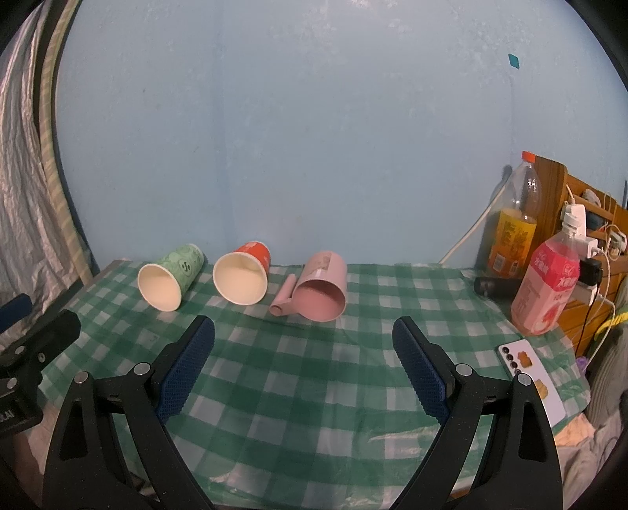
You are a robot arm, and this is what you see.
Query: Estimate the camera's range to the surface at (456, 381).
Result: Around 6.3 cm.
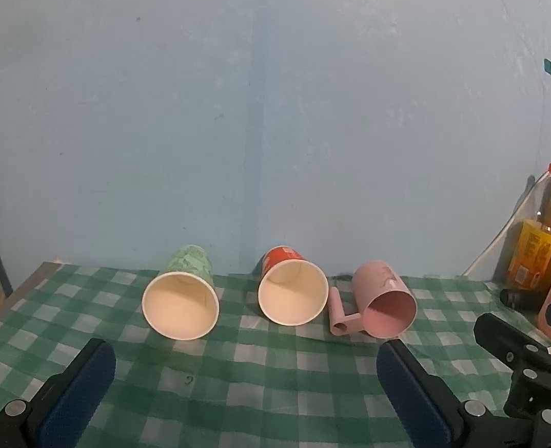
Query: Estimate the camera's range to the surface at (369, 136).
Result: Around 43.9 cm.
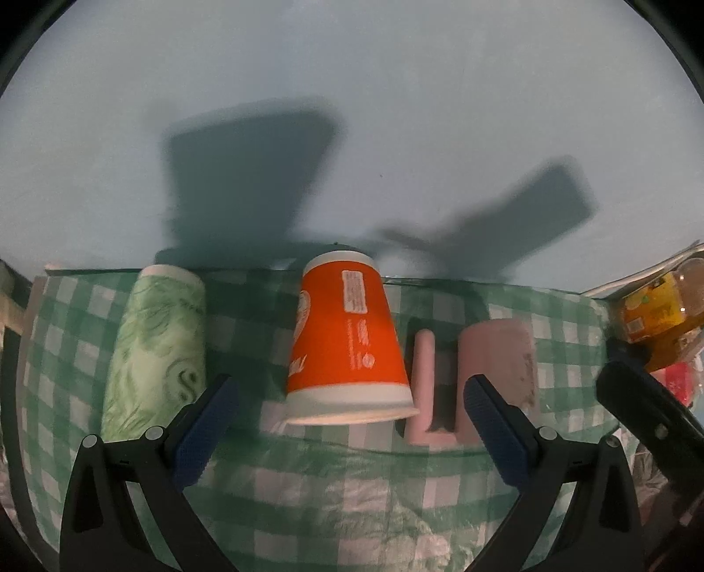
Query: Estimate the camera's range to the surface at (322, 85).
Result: Around 10.0 cm.
